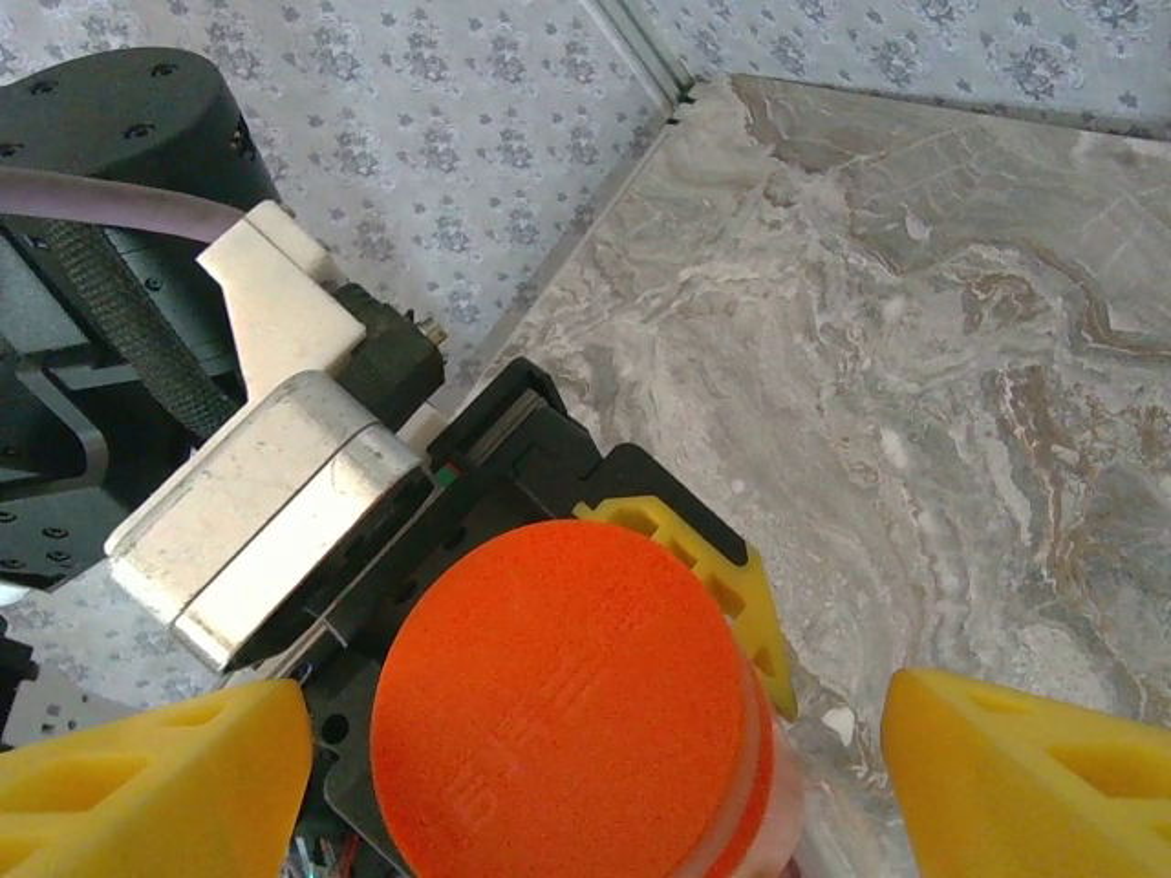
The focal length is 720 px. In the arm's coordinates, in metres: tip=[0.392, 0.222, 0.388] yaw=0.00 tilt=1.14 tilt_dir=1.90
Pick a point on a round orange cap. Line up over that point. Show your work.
Round orange cap: at (558, 732)
Where the gripper would land: (596, 710)
Offset right in the picture ≈ 0.000 m
Offset up in the picture ≈ -0.004 m
Picture right, in the arm's axes = (cos(yaw), sin(yaw)) = (cos(0.00), sin(0.00)) = (1.000, 0.000)
Picture up, in the arm's axes = (-sin(yaw), cos(yaw)) = (0.000, 1.000)
Move = offset right × picture right + offset up × picture up = 0.000 × (1.000, 0.000) + (-0.004) × (0.000, 1.000) = (0.000, -0.004) m
Target = tip + move = (0.392, 0.222) + (0.000, -0.004) = (0.392, 0.218) m
Distance to move = √(0.000² + (-0.004)²) = 0.004 m
Lined up already (within 0.02 m)? 0.004 < 0.02, so yes
